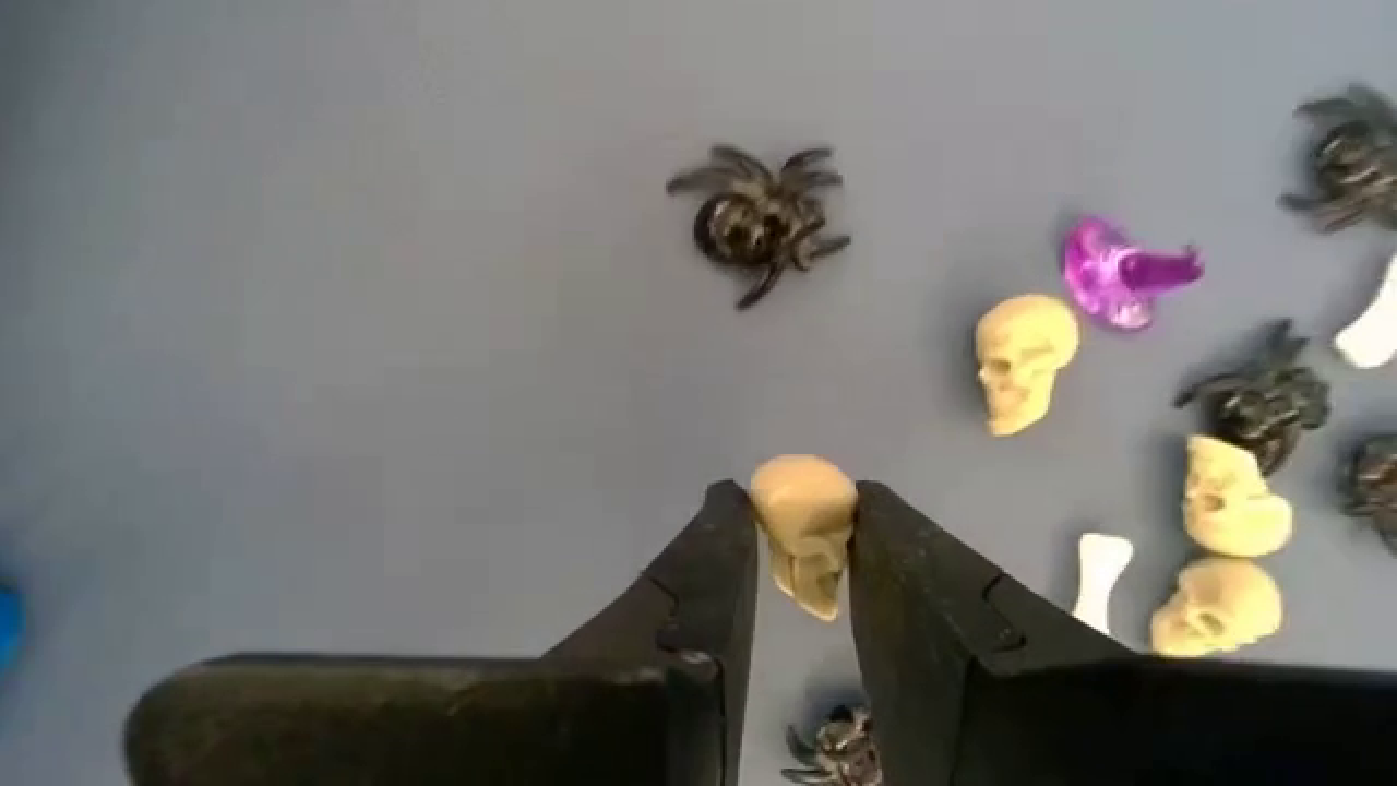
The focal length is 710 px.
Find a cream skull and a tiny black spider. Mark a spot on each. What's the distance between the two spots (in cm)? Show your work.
Cream skull: pixel (1027, 330), depth ≈ 12.0 cm
Tiny black spider: pixel (758, 221), depth ≈ 12.2 cm
Difference across the image ≈ 4.9 cm
Depth difference = 12.2 - 12.0 = 0.2 cm
Distance = sqrt(difference across the image^2 + depth difference^2) = sqrt(4.9^2 + 0.2^2) = 4.9 cm
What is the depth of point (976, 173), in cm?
12.9
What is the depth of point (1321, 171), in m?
0.137
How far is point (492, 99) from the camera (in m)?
0.117
